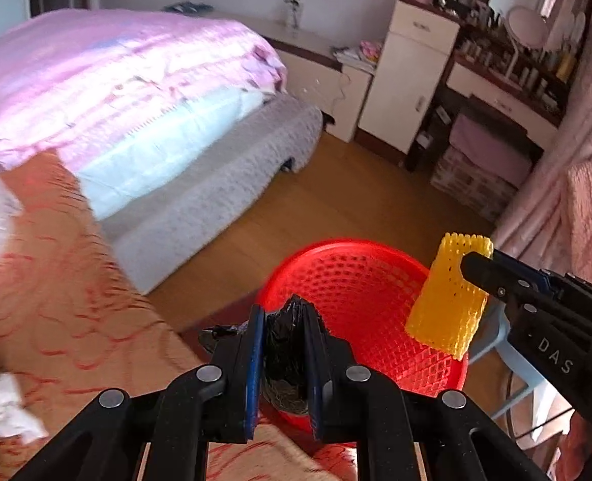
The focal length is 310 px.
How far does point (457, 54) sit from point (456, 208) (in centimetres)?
70.3

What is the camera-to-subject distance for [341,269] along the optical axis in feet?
1.108

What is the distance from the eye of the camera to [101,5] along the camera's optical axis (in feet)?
7.965

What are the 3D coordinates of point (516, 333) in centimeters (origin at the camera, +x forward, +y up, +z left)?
(10.3, -3.8, -9.2)

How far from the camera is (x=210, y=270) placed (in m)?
0.908

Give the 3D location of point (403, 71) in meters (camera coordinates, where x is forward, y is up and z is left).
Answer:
(1.156, 0.723, -0.470)

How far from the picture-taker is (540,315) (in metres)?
0.101

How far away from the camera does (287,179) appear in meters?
1.229

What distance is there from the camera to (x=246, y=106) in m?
0.915

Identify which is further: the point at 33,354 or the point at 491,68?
the point at 491,68

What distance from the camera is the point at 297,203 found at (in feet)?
3.771

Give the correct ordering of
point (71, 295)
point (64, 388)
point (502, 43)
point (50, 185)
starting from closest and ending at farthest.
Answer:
point (64, 388)
point (71, 295)
point (50, 185)
point (502, 43)

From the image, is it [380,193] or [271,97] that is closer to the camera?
[271,97]

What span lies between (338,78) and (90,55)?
1.122 m

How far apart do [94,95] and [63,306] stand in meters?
0.535

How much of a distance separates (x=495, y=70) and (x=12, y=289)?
1587 mm

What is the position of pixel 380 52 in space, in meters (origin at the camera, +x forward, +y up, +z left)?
(1.164, 0.821, -0.382)

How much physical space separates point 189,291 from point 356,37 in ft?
5.203

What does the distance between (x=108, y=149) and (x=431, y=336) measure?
26.49 inches

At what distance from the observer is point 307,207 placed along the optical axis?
1.147 m

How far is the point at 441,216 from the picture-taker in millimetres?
1278

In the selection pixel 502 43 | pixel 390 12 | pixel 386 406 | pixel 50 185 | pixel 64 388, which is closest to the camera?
pixel 386 406

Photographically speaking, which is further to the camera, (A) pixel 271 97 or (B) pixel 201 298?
(A) pixel 271 97
